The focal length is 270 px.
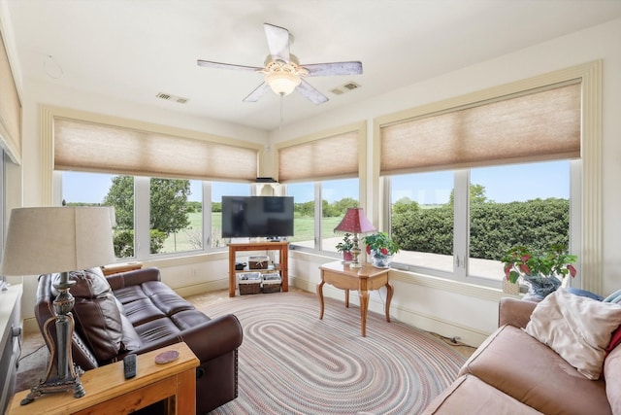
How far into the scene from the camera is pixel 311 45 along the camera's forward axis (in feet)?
7.55

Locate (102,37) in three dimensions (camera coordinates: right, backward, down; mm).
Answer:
(-1663, -2182, -1357)

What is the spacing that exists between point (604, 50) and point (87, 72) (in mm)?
4485

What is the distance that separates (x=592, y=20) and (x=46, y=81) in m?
5.00

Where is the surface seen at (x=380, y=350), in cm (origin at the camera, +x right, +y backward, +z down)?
(65, -253, 132)

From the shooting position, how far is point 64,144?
10.4 ft

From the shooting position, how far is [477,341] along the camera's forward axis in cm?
258

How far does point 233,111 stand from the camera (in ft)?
12.8

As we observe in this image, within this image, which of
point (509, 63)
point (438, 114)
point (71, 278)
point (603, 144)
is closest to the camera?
point (71, 278)

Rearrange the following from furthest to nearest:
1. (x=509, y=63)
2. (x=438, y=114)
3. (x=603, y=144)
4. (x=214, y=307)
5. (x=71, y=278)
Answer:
(x=214, y=307)
(x=438, y=114)
(x=509, y=63)
(x=603, y=144)
(x=71, y=278)

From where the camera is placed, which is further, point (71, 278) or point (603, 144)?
point (603, 144)

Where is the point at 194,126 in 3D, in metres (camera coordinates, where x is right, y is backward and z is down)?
(-1.75, -4.12, -1.22)

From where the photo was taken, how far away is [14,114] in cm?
236

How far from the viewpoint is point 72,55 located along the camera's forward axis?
245 cm

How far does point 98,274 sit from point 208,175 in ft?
8.18

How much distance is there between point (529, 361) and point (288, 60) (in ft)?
7.93

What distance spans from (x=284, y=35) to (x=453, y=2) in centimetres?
115

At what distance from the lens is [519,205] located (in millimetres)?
2527

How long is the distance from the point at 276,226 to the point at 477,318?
9.37 ft

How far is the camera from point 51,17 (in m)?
1.95

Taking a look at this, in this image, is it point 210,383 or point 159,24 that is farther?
point 159,24

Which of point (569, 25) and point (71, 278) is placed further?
point (569, 25)

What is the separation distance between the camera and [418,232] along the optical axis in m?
3.22
